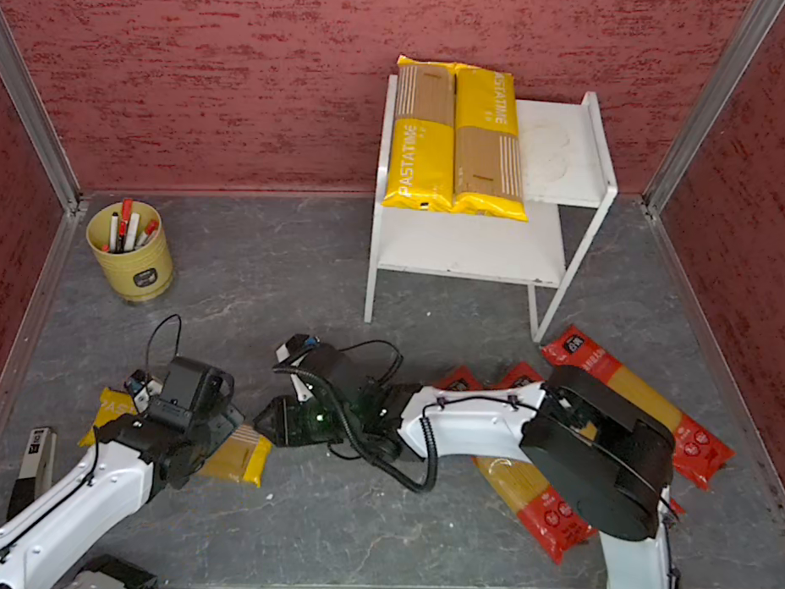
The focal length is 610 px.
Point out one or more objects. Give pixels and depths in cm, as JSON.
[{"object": "yellow chopstick holder cup", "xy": [129, 240], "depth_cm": 102.1}]
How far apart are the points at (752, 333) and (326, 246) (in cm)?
73.0
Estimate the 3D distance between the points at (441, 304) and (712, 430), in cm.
45.1
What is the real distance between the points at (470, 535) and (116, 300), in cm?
67.8
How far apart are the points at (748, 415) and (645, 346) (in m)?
0.192
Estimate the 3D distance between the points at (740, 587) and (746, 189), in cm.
59.9
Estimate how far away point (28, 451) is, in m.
0.859
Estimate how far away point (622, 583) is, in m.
0.620
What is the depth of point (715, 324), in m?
1.093
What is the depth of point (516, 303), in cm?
107.7
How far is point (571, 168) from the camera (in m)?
0.808
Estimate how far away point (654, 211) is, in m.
1.268
